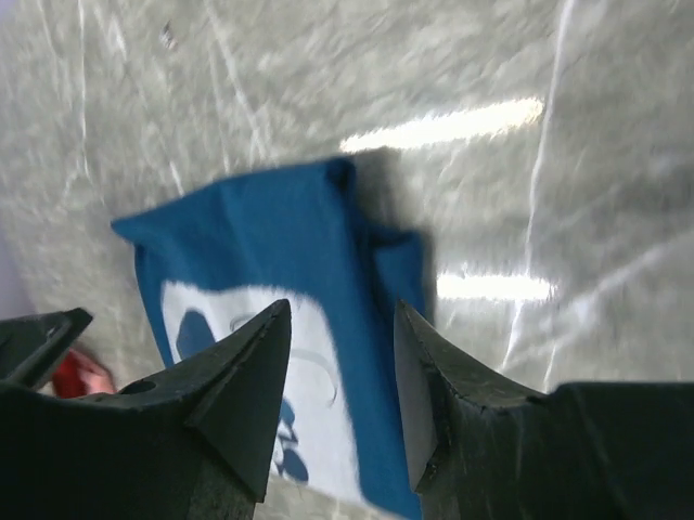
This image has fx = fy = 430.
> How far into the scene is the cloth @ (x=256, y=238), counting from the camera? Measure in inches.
10
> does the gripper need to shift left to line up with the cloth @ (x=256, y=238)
yes
